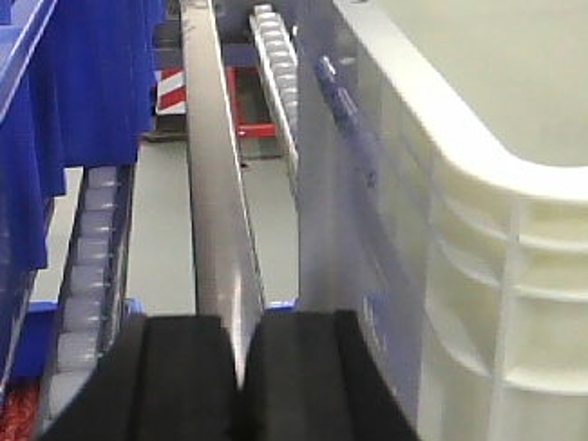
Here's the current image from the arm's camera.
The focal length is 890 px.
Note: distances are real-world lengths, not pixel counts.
Based on this photo, what's the distance between point [402, 244] and point [471, 78]? No need to be exact. Tell me briefly.
=> Close to 0.25 m.
Which would the camera see as farther away: point [538, 56] or point [402, 244]? Tell me briefly.
=> Farther: point [538, 56]
camera to point [71, 51] distance pls
No need to be exact. Tell me briefly.
=> Around 0.60 m.
